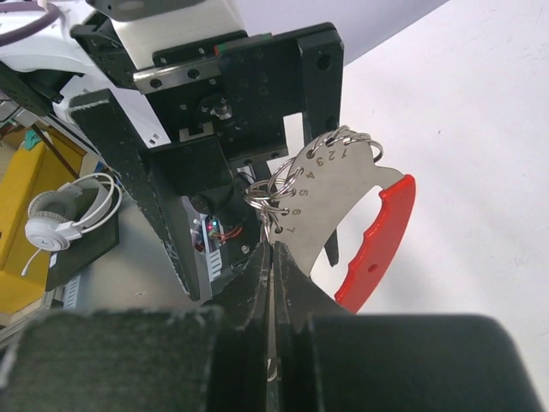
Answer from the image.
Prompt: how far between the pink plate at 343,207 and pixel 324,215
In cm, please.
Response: no pink plate in view

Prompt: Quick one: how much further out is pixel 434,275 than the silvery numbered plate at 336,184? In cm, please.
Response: 23.5

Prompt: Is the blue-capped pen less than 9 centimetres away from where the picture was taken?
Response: blue-capped pen not visible

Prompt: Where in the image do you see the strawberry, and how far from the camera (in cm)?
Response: no strawberry visible

